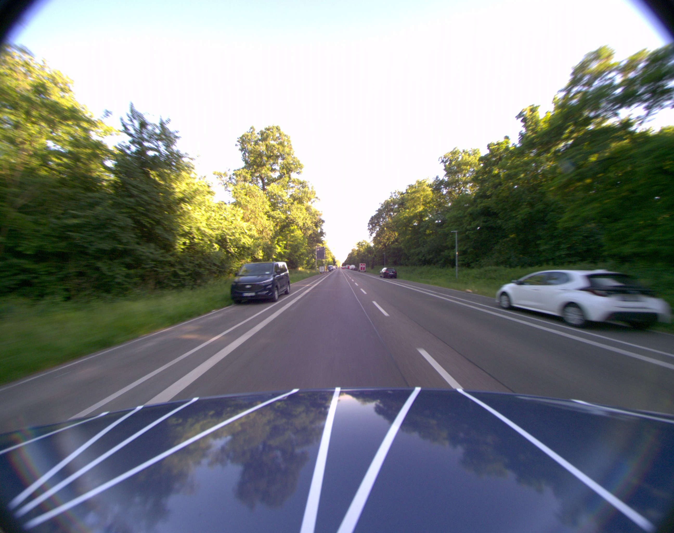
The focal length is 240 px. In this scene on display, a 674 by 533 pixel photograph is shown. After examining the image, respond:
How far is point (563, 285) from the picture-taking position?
660cm

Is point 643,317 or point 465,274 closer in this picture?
point 643,317

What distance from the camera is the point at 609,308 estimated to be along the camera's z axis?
5.49 m

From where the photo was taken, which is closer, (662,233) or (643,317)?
(643,317)

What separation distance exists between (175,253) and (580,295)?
1828 cm

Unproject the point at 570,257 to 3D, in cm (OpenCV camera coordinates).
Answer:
(1910, -97, 1948)

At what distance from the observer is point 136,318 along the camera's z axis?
708cm

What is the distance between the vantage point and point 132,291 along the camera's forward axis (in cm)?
1243

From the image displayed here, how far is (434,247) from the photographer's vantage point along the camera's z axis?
117 ft

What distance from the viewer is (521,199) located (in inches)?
821

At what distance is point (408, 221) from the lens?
42542 millimetres

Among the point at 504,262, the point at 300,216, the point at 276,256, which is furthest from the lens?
the point at 276,256

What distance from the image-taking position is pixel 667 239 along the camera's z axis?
10017 millimetres

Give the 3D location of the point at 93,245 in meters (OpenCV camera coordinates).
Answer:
(-10.00, -0.97, 9.66)

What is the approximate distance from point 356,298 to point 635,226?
1325cm

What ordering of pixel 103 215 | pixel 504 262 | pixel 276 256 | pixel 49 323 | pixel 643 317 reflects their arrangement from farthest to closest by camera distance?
pixel 276 256, pixel 504 262, pixel 103 215, pixel 49 323, pixel 643 317

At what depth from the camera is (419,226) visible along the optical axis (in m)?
42.0

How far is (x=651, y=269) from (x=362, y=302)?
1349cm

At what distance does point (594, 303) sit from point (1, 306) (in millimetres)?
17364

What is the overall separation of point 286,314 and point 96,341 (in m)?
4.86

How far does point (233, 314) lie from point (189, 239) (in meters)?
9.17

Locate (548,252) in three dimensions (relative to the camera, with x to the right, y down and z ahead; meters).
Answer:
(18.75, -1.51, 21.09)
